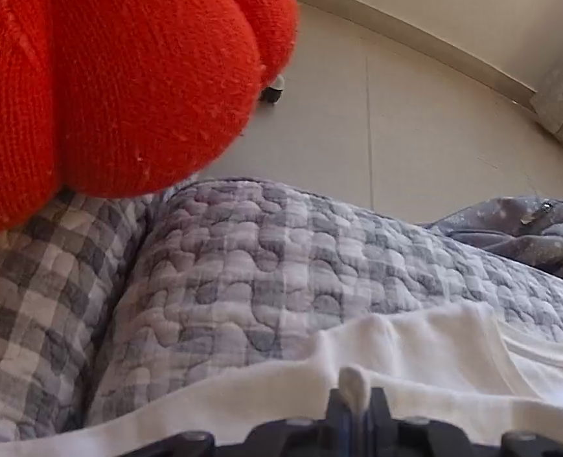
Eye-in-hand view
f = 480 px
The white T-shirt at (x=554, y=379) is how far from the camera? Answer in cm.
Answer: 26.9 cm from the camera.
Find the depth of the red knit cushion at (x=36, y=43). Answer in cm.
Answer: The depth is 17.2 cm.
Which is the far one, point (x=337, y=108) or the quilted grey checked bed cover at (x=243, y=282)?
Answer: Looks like point (x=337, y=108).
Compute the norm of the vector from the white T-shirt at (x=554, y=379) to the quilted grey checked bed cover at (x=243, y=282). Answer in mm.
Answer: Roughly 209 mm.
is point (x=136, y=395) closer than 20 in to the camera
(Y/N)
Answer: Y
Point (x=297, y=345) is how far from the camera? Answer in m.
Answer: Roughly 0.236 m.
